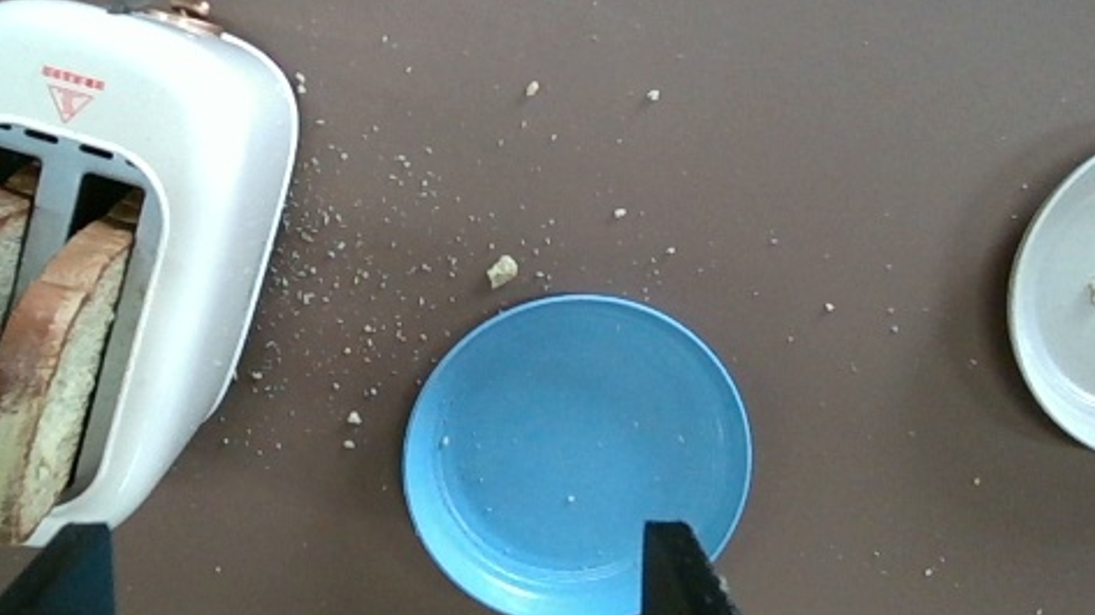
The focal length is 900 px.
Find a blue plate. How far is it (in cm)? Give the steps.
Position in the image: (581, 421)
Edges: (437, 559), (713, 354)
Apparent span = √((713 − 437)² + (559 − 354)²) = 344 px
Actual span ≈ 19.5 cm
Distance = focal length × actual span ÷ apparent span = 900 × 19.5 ÷ 344 = 51.0 cm
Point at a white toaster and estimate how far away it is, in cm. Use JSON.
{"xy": [154, 103], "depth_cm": 34.0}
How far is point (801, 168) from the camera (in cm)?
51.1
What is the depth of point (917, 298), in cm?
52.2
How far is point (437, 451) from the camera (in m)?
0.521
